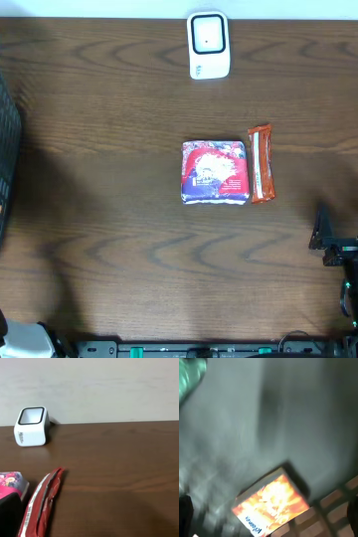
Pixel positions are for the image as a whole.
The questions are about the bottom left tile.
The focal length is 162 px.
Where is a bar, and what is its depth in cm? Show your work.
Location: (43, 502)
Opposite edges: (30, 499), (52, 506)
Span in pixels = √((52 - 30)² + (506 - 499)²) = 23 px
Actual span ≈ 3.8 cm
Distance = focal length × actual span / span in pixels = 162 × 3.8 / 23 = 26.8 cm
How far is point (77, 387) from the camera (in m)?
0.54
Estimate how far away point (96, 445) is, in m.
0.47
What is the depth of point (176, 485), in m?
0.32
